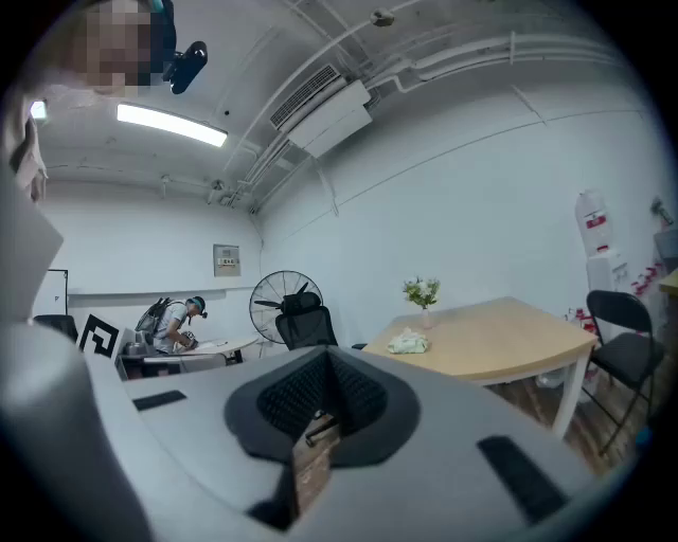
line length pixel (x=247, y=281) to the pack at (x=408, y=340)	2.65 m
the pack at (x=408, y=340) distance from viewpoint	0.66 m
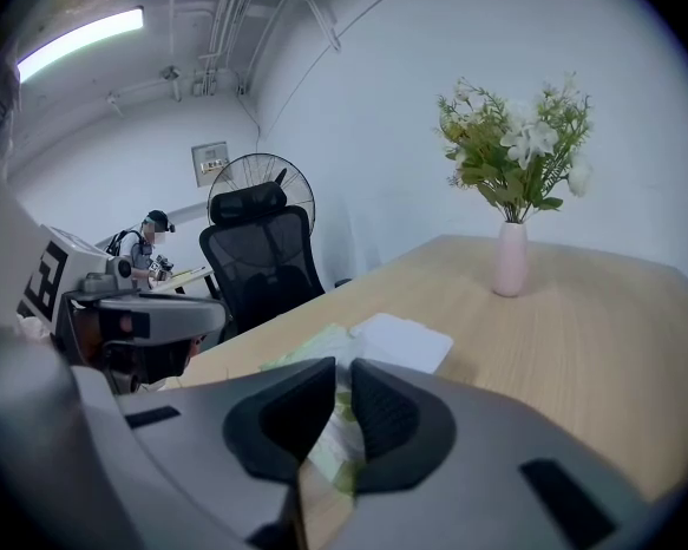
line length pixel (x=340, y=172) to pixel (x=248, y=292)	0.94 m
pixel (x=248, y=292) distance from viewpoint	0.78 m
